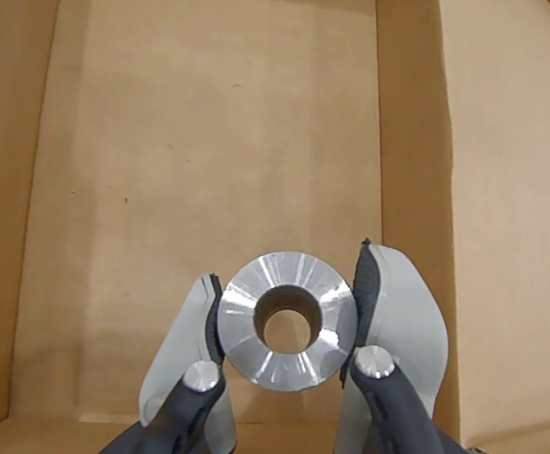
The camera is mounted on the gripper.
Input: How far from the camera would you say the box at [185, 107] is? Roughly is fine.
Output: roughly 10 inches
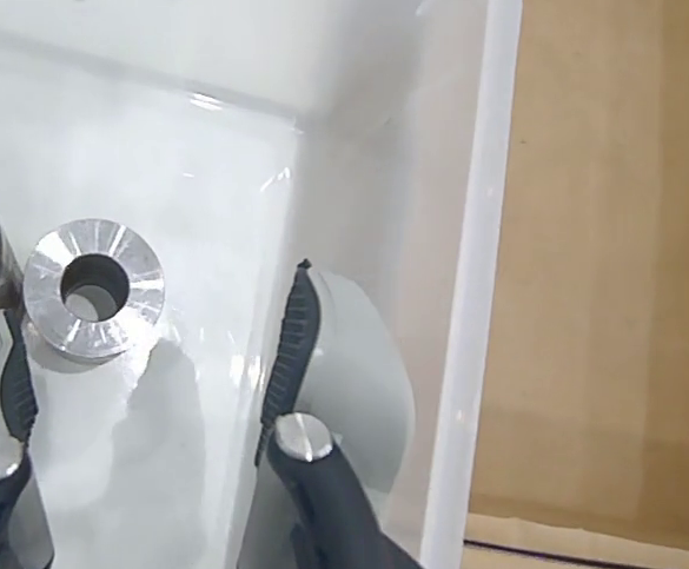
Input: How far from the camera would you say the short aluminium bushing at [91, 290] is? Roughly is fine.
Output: roughly 6 inches
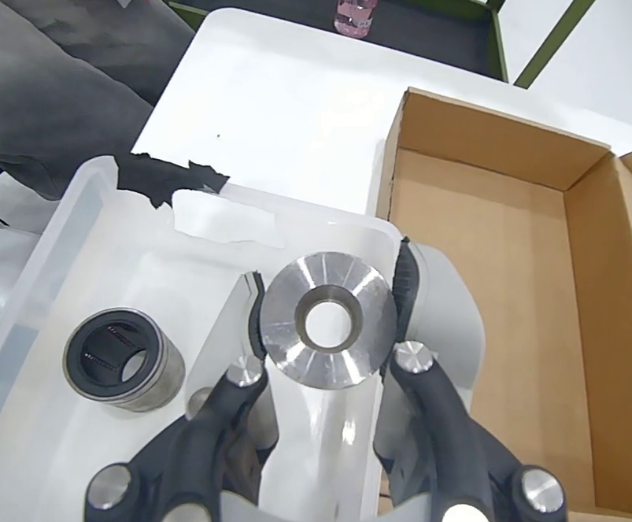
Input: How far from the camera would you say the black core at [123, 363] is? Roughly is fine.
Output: roughly 10 inches
